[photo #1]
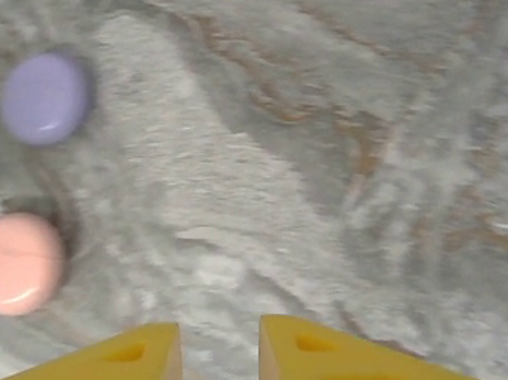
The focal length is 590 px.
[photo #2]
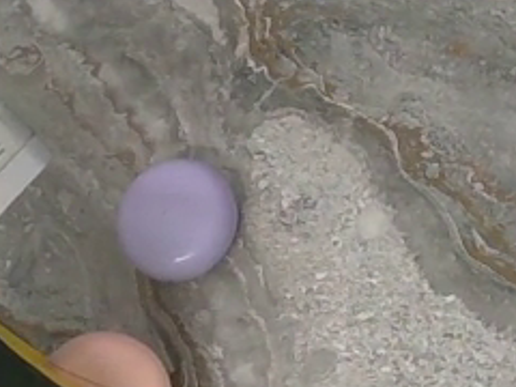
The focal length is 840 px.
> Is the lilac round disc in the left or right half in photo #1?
Left
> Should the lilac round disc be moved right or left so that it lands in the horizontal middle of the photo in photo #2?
Right
